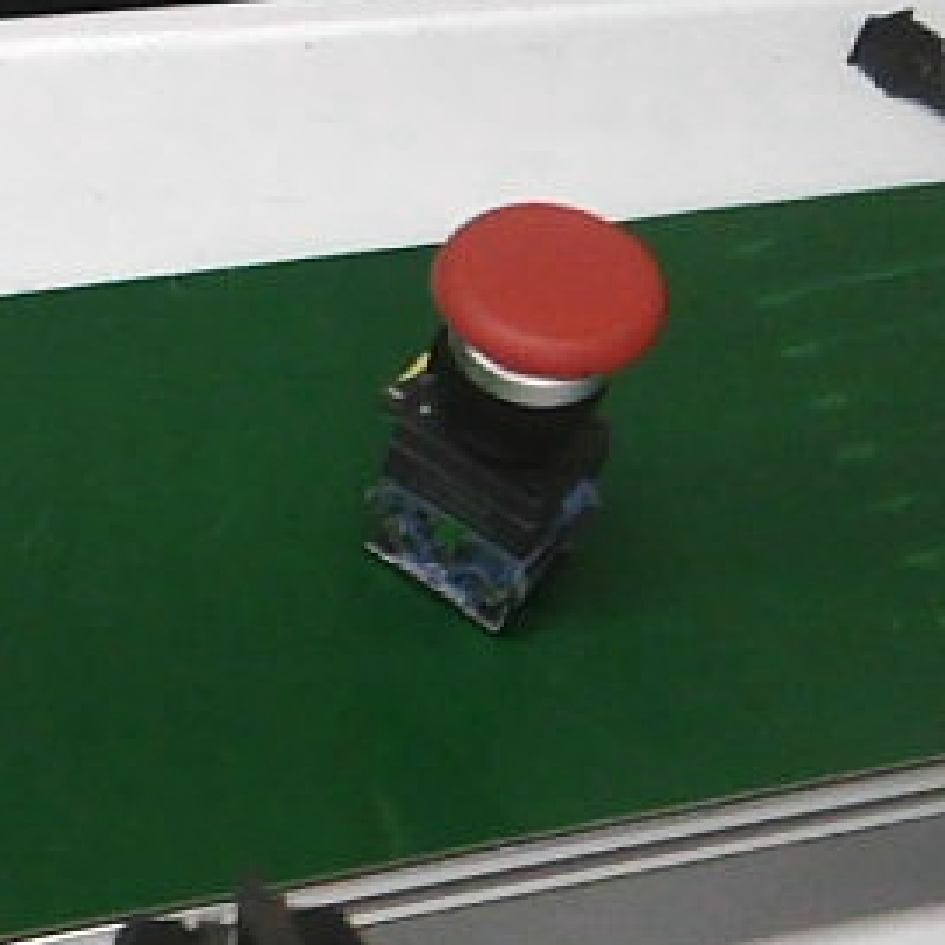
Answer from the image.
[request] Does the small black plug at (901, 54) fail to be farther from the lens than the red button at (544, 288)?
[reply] no
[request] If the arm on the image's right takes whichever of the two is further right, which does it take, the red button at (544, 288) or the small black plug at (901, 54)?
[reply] the small black plug
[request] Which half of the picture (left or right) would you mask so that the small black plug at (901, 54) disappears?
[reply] right
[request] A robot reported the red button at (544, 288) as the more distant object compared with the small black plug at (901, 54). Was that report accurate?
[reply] no
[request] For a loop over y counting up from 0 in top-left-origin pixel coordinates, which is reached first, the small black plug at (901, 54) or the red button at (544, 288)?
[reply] the small black plug
